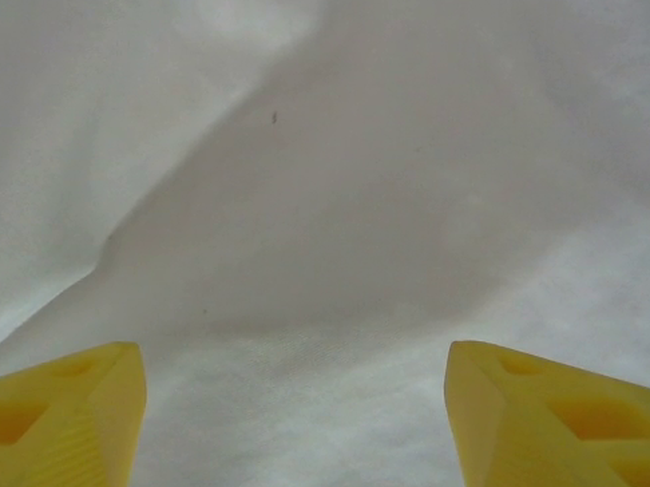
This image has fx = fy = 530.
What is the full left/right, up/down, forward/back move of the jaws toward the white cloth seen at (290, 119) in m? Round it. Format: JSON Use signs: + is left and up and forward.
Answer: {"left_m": 0.00, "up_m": 0.02, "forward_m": 0.09}
